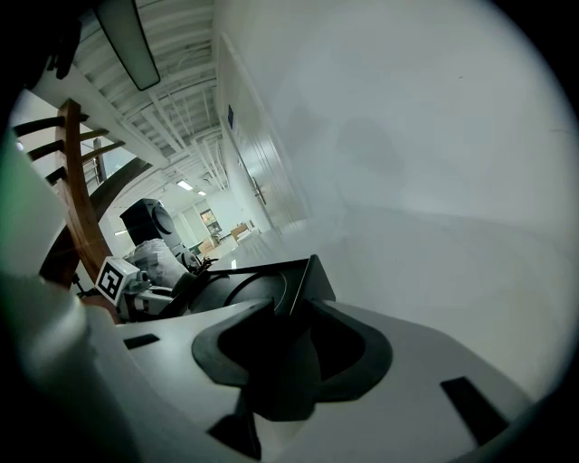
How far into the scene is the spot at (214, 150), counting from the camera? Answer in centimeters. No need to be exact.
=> 254
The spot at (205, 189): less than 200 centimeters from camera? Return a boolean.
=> false
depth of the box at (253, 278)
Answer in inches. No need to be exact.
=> 6
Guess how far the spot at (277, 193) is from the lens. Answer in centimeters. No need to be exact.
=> 107
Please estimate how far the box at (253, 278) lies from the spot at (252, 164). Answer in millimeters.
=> 1369
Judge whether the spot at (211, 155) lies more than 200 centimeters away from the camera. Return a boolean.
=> true
